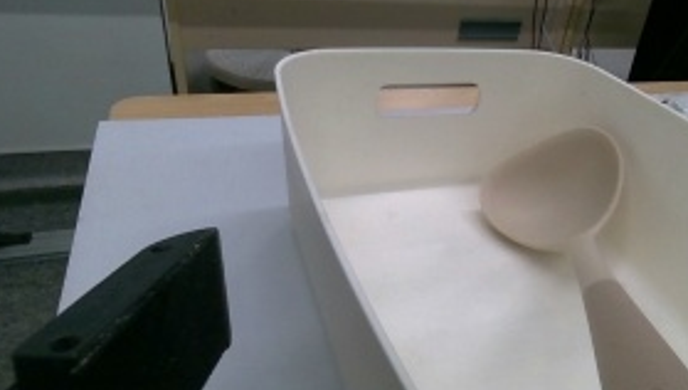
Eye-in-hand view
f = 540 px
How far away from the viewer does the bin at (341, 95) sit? Its depth is about 31.1 centimetres.
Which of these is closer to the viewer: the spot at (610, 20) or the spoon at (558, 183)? the spoon at (558, 183)
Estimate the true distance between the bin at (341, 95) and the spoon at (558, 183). Looks like 14.0 centimetres.
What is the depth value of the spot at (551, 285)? About 28.3 centimetres from the camera.
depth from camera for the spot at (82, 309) I'd estimate 7.1 centimetres.
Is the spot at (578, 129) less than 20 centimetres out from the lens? Nope.
